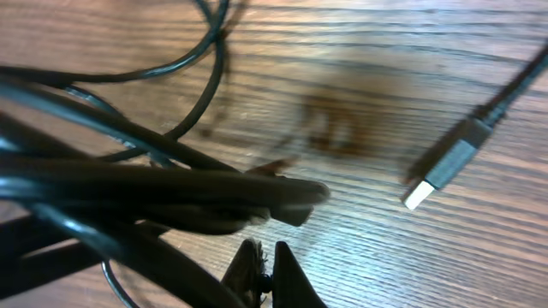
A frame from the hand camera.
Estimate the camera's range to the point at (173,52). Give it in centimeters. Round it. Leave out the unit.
14
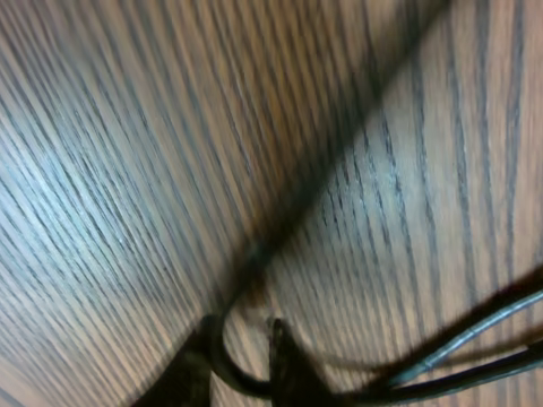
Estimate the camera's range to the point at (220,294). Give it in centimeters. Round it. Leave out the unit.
11
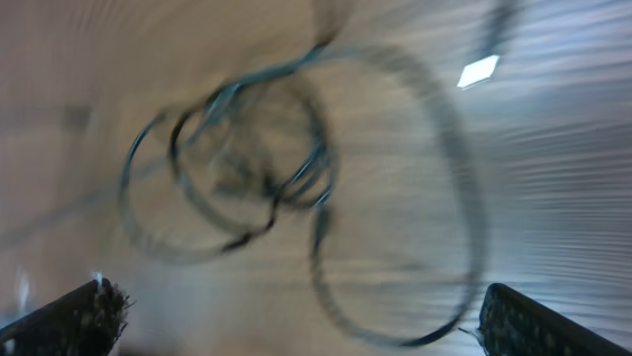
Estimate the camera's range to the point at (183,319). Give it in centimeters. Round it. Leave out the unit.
45
